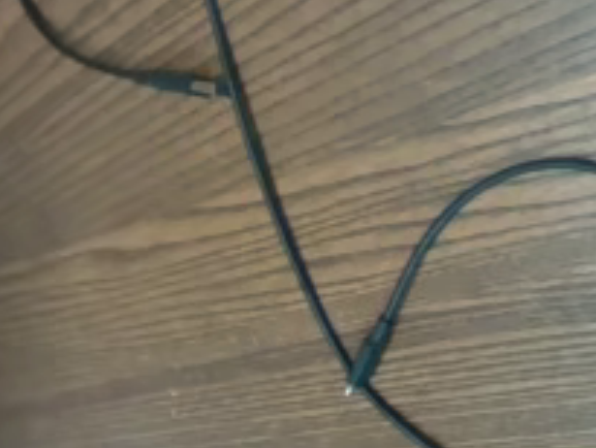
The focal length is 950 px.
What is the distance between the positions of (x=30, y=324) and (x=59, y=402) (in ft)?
0.147

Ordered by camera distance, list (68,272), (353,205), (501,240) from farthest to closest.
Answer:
(68,272)
(353,205)
(501,240)

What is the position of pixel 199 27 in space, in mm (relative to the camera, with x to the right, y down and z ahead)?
(-40, -84, 422)

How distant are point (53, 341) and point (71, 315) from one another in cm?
2.2

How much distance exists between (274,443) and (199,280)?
85mm

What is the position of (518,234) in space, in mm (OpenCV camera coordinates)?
(85, 4, 356)

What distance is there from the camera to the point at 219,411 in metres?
0.476

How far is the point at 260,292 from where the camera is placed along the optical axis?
0.441 meters

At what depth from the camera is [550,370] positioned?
0.363m

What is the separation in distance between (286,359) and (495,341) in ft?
0.354

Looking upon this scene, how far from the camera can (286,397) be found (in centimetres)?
44.8

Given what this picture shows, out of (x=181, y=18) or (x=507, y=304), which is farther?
(x=181, y=18)

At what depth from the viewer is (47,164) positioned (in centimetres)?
50.1

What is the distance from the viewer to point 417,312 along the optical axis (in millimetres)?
394

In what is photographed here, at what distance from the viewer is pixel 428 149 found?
0.370 m

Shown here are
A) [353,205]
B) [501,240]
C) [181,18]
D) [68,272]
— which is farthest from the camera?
[68,272]

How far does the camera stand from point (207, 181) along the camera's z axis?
17.43 inches

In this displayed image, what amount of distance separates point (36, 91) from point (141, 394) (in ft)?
0.515

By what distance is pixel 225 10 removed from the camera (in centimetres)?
41.3

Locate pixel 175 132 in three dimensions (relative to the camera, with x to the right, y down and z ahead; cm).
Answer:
(-5.2, -4.1, 44.6)

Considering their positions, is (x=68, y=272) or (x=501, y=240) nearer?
(x=501, y=240)

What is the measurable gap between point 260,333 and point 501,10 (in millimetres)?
191
